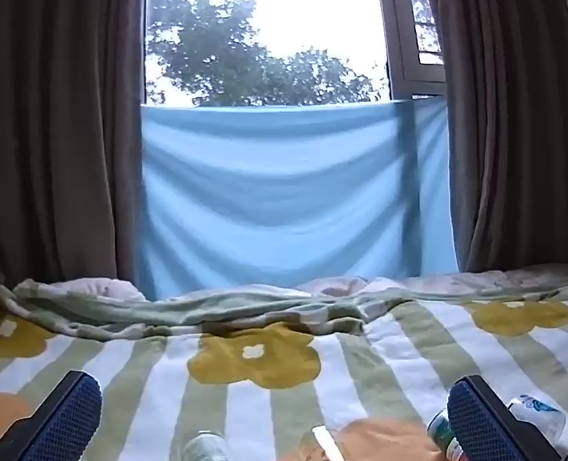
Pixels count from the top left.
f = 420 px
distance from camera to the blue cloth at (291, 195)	135.2 cm
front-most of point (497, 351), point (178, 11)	point (497, 351)
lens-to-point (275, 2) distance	132.4 cm
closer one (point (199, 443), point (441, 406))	point (199, 443)
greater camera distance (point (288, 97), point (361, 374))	point (288, 97)
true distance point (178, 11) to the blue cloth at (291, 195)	77.3 cm
